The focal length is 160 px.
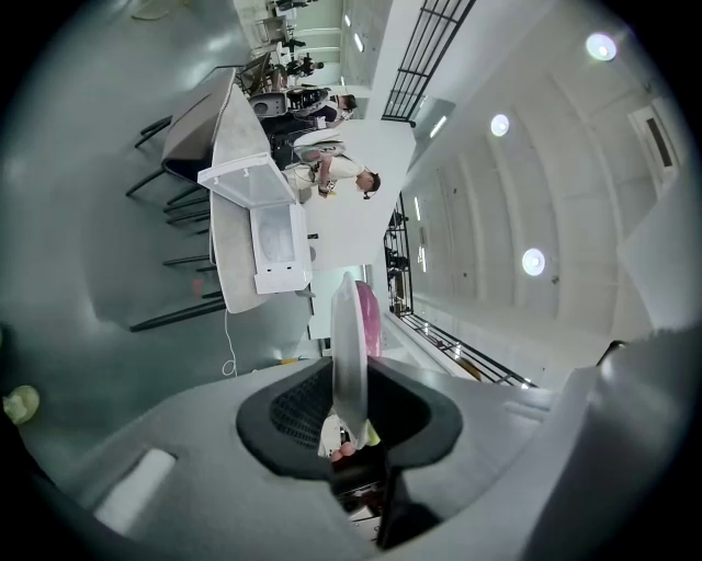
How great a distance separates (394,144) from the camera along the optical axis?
11.498ft

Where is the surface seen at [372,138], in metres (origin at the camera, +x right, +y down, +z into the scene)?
(0.570, -3.522, 3.428)

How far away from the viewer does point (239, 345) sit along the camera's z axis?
157.3 cm

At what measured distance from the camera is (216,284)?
1267mm

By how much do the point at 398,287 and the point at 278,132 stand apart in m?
5.381

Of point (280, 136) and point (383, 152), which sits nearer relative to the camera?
point (280, 136)

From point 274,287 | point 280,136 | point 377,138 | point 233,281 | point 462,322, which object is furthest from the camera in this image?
point 462,322

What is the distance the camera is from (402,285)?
212.28 inches

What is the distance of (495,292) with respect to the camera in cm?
392.2

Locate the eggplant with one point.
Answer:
(371,319)

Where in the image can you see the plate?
(349, 356)

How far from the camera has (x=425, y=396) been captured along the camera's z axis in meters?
0.059

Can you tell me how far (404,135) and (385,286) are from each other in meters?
4.504

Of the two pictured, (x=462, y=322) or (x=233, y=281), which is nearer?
(x=233, y=281)

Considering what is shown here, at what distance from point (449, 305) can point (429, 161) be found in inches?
216.78

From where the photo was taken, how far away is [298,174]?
1.268 m

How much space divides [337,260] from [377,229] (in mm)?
1172

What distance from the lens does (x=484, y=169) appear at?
3665 millimetres

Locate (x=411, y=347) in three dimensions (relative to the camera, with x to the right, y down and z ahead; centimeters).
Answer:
(124.8, 141.2, 306.9)
